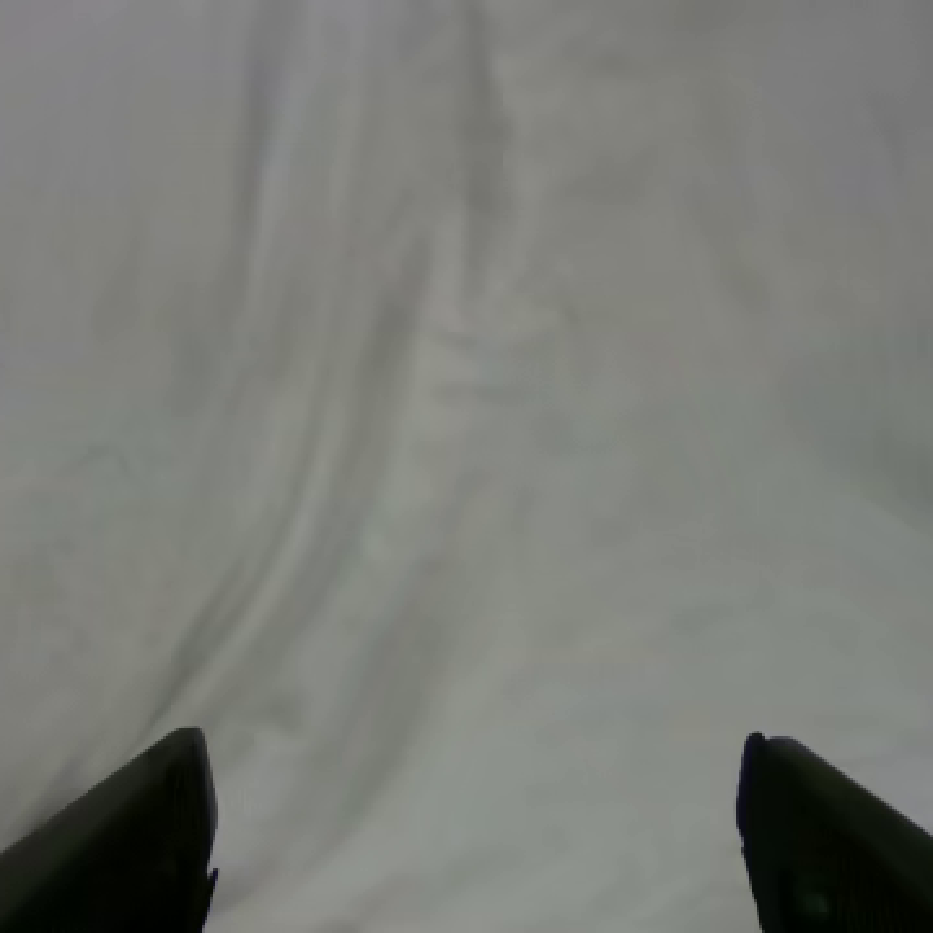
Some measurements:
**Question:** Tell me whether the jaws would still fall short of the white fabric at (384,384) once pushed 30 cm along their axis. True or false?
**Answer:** false

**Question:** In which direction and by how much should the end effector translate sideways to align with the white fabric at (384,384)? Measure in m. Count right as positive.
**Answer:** -0.028

